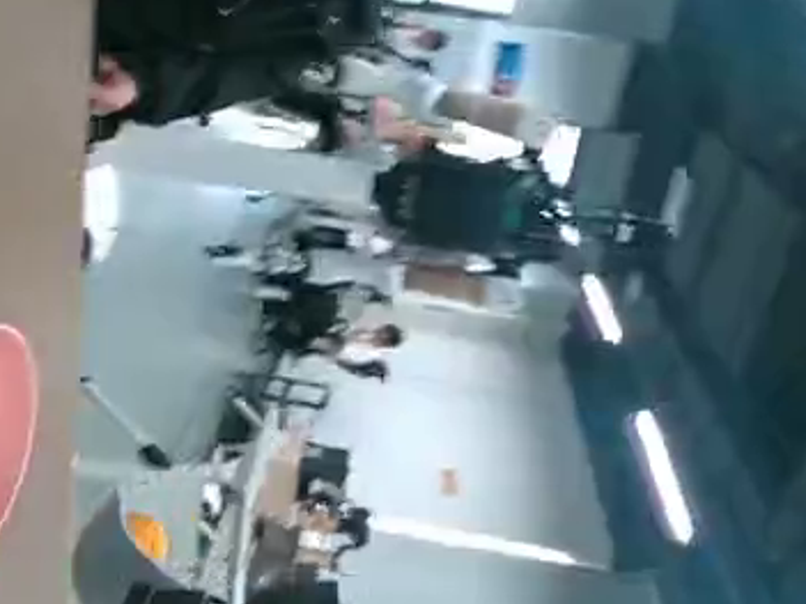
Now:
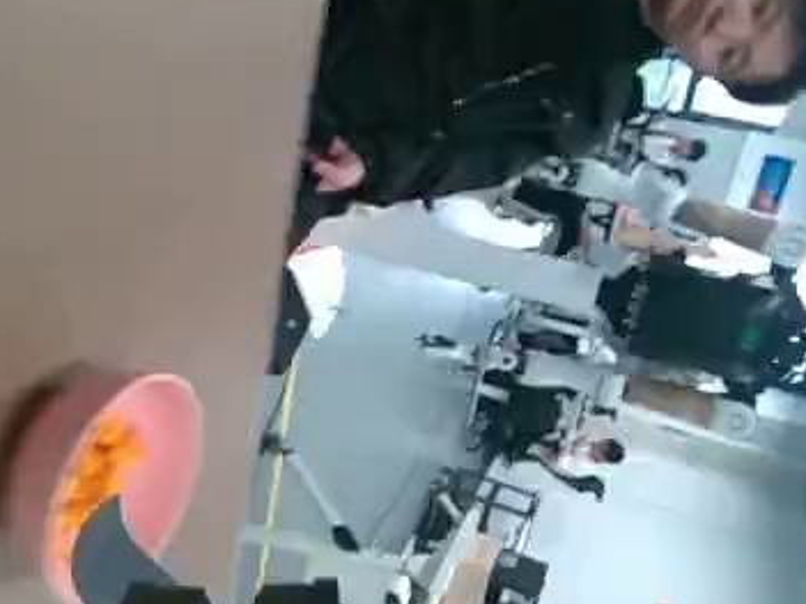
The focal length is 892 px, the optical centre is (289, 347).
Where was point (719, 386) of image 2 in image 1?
[487, 265]
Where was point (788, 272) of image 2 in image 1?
[535, 152]
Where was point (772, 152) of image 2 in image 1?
[504, 39]
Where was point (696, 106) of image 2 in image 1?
out of view
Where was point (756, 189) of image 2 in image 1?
[494, 75]
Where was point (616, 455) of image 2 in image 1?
[395, 339]
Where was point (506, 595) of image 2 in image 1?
[316, 486]
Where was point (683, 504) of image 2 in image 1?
[456, 375]
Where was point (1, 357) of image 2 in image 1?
out of view
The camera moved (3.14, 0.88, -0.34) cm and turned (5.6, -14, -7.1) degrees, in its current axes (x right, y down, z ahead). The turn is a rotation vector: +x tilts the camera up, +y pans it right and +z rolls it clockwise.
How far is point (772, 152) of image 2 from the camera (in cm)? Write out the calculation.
Match in image 1: (504, 39)
Lens distortion: small
Corrected for the turn = (504, 39) rotated by (-5.6, 14, 7.1) degrees = (779, 153)
Parallax in x = 779 - 772 = 7 px, too small to triangulate
Depth ≈ 795.4 cm
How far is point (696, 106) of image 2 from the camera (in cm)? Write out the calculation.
Match in image 1: out of view, so can't triangulate
Depth ≈ 806.3 cm
